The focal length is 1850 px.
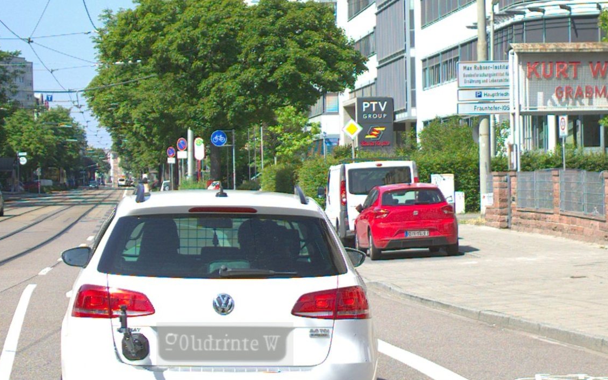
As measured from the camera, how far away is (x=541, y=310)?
20.3 metres

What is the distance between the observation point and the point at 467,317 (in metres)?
21.0

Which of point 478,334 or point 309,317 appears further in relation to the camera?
point 478,334

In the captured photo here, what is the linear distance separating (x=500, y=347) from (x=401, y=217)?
18.3 m

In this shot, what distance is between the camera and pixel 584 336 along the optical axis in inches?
703

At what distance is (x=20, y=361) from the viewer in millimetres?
15562

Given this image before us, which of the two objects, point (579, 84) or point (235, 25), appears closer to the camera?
point (579, 84)

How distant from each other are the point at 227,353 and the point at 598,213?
2810cm

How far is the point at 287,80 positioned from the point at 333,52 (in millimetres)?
2690

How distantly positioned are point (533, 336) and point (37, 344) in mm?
4899

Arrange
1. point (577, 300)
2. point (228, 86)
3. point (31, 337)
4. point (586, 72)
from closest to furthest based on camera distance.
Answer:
point (31, 337), point (577, 300), point (586, 72), point (228, 86)

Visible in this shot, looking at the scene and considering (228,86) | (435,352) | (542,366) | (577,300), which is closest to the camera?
(542,366)

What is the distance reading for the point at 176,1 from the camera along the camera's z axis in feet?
251

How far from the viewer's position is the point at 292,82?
73.2 m

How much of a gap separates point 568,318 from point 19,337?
562cm

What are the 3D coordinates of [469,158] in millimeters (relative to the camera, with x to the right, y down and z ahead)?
(5733, -1096, 64209)

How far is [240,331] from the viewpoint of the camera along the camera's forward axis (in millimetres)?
9370

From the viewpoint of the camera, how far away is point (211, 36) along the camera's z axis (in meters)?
73.3

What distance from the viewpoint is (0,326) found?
19739 mm

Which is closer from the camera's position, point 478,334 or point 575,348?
point 575,348

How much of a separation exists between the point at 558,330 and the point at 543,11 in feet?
172

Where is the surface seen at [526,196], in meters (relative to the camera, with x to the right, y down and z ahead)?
(5.58, 0.16, 46.52)

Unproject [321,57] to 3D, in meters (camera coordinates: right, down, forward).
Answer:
(0.68, -5.10, 71.89)
